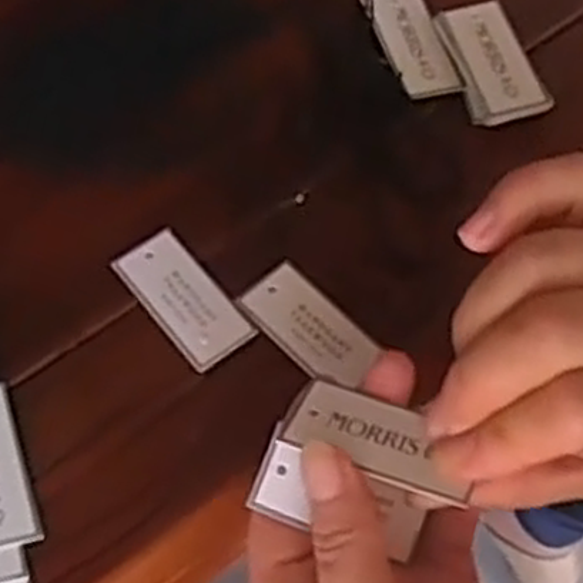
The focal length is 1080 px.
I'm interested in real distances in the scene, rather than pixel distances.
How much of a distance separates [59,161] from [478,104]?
6.71 inches

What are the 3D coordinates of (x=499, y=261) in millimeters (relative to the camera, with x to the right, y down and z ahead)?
(55, -8, 285)

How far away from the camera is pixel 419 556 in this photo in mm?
331

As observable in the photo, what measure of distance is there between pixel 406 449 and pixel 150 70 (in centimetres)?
23.5

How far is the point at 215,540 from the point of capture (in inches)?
14.59

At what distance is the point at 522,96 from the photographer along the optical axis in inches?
16.97

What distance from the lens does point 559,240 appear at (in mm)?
284

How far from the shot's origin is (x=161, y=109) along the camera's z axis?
1.488 ft

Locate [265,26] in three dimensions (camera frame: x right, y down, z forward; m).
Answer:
(-0.011, -0.116, 0.478)

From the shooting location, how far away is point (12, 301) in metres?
0.405

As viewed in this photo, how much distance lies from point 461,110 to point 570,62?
51mm

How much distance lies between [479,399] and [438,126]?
0.599 ft

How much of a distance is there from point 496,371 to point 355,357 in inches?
4.40

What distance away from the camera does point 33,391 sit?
1.263 feet

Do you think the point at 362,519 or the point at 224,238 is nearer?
the point at 362,519

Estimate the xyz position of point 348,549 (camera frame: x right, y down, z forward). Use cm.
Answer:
(1.5, 6.8, 28.5)

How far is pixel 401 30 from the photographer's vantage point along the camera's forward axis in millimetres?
456

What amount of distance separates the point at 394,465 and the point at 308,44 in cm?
22.9

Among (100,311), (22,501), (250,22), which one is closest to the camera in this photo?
(22,501)

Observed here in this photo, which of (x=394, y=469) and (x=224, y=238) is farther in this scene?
(x=224, y=238)

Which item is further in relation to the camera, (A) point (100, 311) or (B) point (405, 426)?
(A) point (100, 311)

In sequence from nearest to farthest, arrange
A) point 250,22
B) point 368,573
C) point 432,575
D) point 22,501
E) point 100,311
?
point 368,573
point 432,575
point 22,501
point 100,311
point 250,22

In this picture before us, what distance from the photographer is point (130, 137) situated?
445 millimetres
